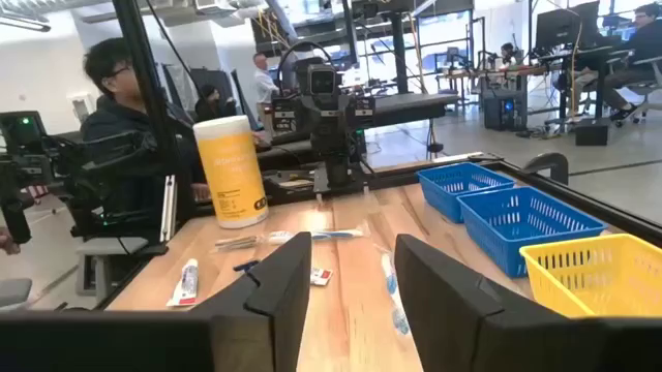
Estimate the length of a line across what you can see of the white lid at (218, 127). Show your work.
Real size ≈ 10.1 cm
Edge pixels: (195, 132), (249, 122)
Size in pixels = √((249 - 195)² + (132 - 122)²) = 55 px
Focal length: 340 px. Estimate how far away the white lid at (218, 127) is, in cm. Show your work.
Depth = focal length · real size / size in pixels = 340 · 10.1 / 55 = 62.4 cm
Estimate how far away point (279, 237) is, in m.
0.604
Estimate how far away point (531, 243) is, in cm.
35.9
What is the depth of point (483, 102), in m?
4.253
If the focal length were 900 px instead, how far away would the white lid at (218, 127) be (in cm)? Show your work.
Depth = focal length · real size / size in pixels = 900 · 10.1 / 55 = 165.3 cm
